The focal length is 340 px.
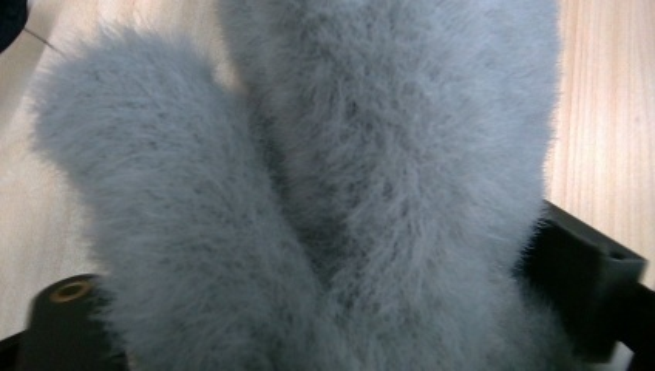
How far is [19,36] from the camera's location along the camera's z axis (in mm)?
103

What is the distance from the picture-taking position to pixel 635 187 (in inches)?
5.49

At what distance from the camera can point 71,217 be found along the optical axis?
0.319ft

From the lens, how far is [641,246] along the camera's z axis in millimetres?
135

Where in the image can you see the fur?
(325,192)

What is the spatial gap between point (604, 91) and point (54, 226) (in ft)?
0.70

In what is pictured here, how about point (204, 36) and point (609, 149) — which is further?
point (609, 149)

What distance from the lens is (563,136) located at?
0.449ft

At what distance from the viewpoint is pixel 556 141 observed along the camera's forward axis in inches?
5.35

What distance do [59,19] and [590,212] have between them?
8.04 inches

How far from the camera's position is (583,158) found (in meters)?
0.14

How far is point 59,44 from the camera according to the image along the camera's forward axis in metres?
0.10

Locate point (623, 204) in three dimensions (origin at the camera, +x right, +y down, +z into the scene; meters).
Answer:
(0.123, 0.008, 0.137)

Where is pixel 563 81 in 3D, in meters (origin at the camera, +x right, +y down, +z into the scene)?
(0.101, -0.044, 0.142)

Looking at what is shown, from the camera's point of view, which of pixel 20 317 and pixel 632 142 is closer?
pixel 20 317

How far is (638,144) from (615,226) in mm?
40

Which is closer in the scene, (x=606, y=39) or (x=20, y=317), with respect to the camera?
(x=20, y=317)
